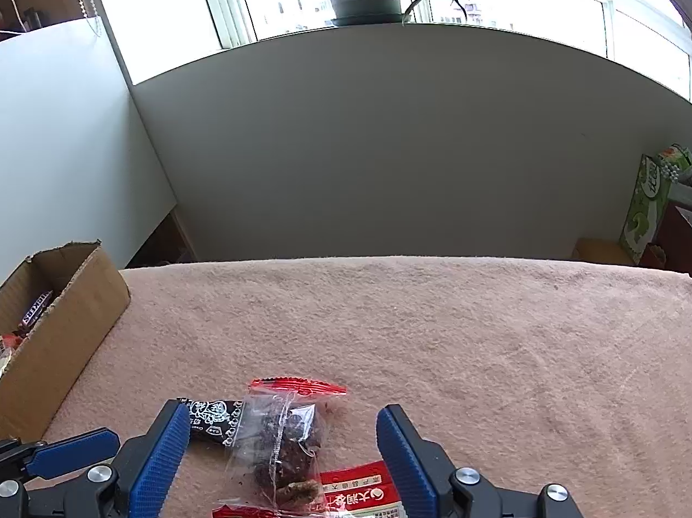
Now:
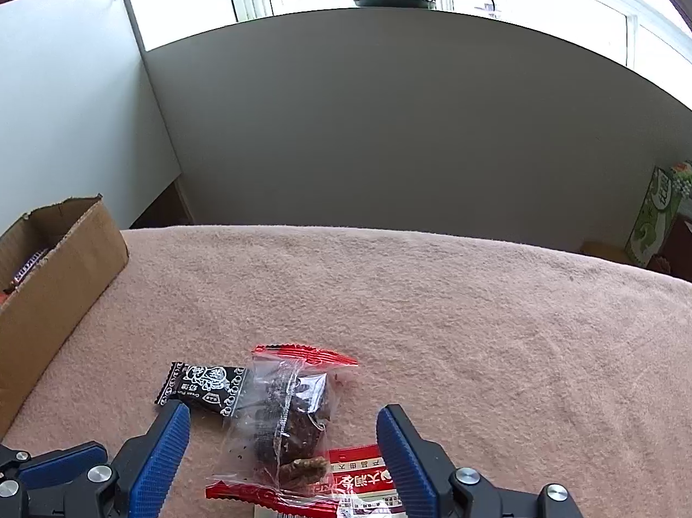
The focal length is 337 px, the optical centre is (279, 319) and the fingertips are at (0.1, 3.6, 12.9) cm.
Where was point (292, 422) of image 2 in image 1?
[285, 450]
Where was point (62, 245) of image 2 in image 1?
[66, 291]
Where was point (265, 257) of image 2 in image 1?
[258, 293]
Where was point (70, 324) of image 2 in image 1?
[79, 365]
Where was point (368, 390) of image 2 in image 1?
[358, 416]
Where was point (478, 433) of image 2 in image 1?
[462, 449]
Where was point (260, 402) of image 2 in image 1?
[257, 434]
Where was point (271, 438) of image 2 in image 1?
[267, 465]
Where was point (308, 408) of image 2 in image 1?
[299, 437]
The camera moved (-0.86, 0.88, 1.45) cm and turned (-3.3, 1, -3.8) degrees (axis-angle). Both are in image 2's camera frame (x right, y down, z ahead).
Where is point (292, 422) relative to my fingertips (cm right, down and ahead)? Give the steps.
Same point in image 1: (285, 450)
Lens distortion: small
With the camera's turn undone = (285, 450) rotated by (3.3, -1, 3.8) degrees = (271, 428)
Shift in x = 271 - 292 = -21 px
Pixels from centre = 271 - 279 = -8 px
Depth = (focal length · move right - pixels from centre · move ahead) / shift = (337 · (-0.86) - (-8) · 1.45) / (-21) = (-289.82 - (-11.6)) / (-21) = -278.22 / (-21) = 13.2 cm
Right of the camera ≈ 0.5 cm
Down from the camera ≈ 4.2 cm
From the fingertips = (right, down, depth) - fingertips = (0.5, 4.2, 13.2) - (0.1, 3.6, 12.9) = (0.4, 0.6, 0.3) cm
Between the fingers? yes
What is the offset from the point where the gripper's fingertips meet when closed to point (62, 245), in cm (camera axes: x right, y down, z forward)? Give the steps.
Same point in image 1: (66, 291)
Lens distortion: too large to triangulate
Estimated depth ≈ 19.6 cm
Right of the camera ≈ -15.3 cm
Down from the camera ≈ -5.2 cm
From the fingertips = (right, down, depth) - fingertips = (-15.3, -5.2, 19.6) - (0.1, 3.6, 12.9) = (-15.4, -8.8, 6.7) cm
Between the fingers? no
